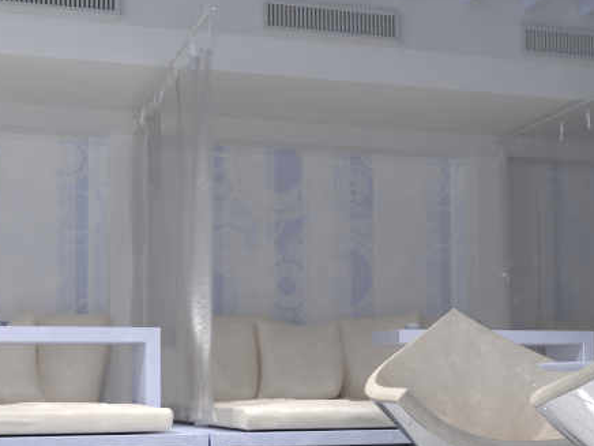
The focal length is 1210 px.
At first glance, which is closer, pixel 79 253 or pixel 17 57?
pixel 17 57

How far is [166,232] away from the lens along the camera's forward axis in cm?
561

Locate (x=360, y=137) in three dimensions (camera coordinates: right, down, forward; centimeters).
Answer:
(38, -50, 716)

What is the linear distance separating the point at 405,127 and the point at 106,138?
1.72 meters

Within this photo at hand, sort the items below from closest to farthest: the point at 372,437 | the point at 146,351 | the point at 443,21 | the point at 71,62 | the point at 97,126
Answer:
1. the point at 372,437
2. the point at 146,351
3. the point at 71,62
4. the point at 443,21
5. the point at 97,126

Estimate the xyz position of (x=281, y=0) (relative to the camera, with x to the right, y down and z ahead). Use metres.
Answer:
(-0.07, -1.08, 6.04)

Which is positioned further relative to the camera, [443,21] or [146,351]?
[443,21]

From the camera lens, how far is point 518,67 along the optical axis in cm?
639

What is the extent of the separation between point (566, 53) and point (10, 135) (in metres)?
3.05

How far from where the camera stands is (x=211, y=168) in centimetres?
492

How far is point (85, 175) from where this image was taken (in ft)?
22.6

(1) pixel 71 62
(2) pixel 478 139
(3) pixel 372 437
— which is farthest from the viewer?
(2) pixel 478 139

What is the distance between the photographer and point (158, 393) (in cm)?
542

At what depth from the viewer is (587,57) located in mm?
6484

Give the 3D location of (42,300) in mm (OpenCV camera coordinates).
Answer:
(-1394, 432, 6735)

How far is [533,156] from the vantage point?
692cm

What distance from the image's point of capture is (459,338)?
4.31 metres

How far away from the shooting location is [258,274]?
23.3ft

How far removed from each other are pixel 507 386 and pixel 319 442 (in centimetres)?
91

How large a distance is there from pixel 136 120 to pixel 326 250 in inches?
56.9

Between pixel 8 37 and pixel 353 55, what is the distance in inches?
65.2

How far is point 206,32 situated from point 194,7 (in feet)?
0.42

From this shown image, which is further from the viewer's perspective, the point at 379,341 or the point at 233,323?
the point at 233,323
